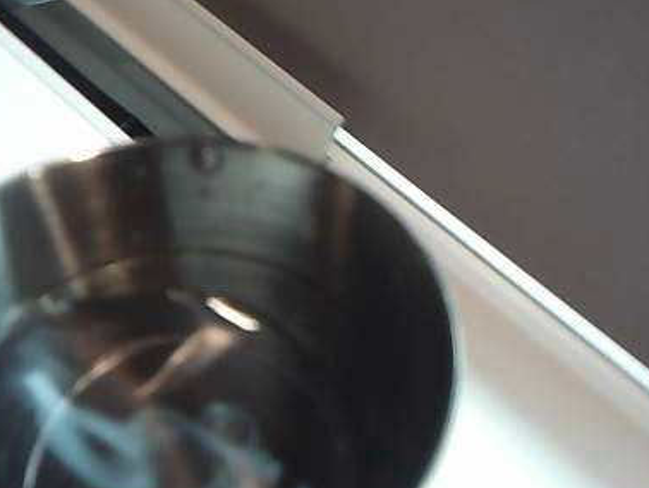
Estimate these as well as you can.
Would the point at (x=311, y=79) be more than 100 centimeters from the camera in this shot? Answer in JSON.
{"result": false}
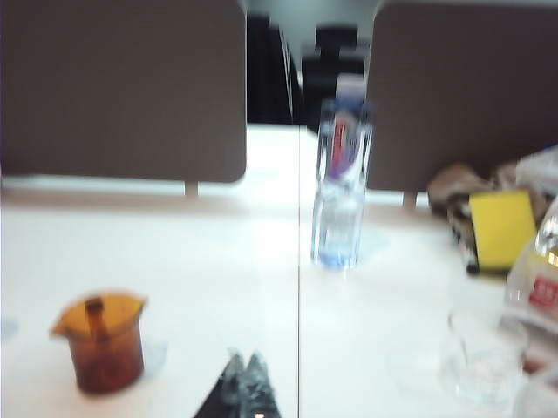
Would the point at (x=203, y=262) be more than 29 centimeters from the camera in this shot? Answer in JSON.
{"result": true}
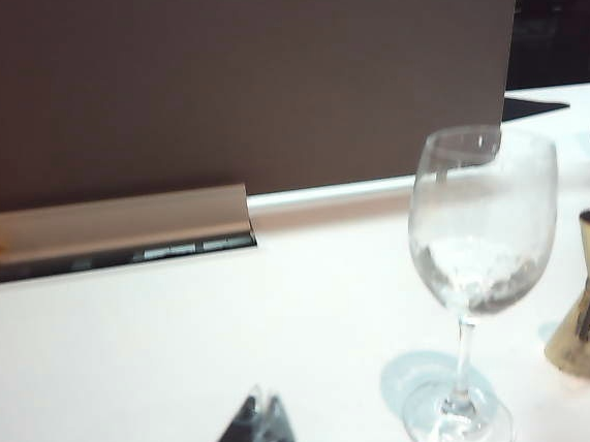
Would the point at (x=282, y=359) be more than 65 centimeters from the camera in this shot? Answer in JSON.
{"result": false}
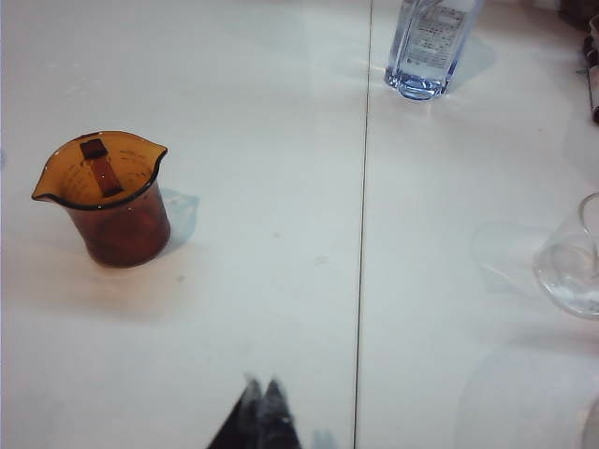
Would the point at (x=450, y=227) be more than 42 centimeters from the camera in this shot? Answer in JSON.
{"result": false}
